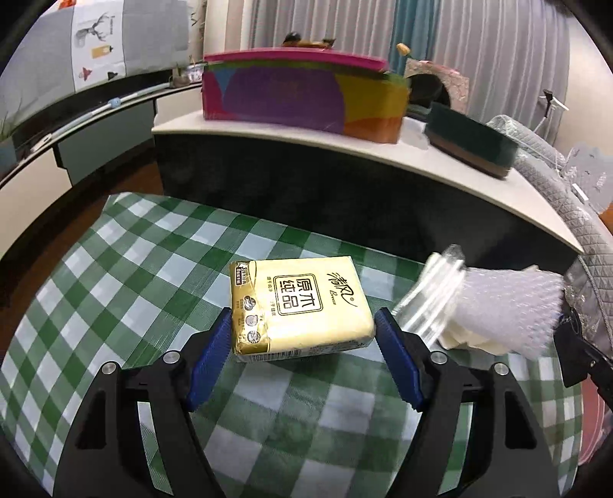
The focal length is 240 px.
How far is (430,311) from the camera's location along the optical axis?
163mm

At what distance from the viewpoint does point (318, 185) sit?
21.7 centimetres

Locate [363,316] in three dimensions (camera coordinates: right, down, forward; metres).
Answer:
(0.029, 0.034, 0.114)

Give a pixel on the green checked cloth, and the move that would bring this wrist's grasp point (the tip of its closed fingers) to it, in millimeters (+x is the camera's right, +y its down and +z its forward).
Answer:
[114,268], offset (-201, -15, 56)

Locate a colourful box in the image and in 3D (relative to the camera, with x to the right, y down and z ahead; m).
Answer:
[302, 95], at (-0.004, -0.151, 0.196)

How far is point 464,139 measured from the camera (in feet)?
0.687

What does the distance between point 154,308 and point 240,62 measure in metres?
0.254

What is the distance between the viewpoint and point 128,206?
0.247 meters

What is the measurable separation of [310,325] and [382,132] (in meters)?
0.193

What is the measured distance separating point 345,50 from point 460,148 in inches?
72.22

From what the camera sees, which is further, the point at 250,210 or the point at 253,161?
the point at 250,210

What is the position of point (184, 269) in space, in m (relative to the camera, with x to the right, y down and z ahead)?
(-0.115, 0.018, 0.200)

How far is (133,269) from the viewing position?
19.0cm

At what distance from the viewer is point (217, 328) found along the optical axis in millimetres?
92

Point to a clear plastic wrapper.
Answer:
(433, 295)

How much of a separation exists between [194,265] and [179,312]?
53 millimetres

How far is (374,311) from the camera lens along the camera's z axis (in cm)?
18.8

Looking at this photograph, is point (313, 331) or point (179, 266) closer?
point (313, 331)

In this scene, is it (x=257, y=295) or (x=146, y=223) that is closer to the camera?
(x=257, y=295)

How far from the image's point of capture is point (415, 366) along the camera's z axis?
69 millimetres

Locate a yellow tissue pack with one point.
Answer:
[301, 306]
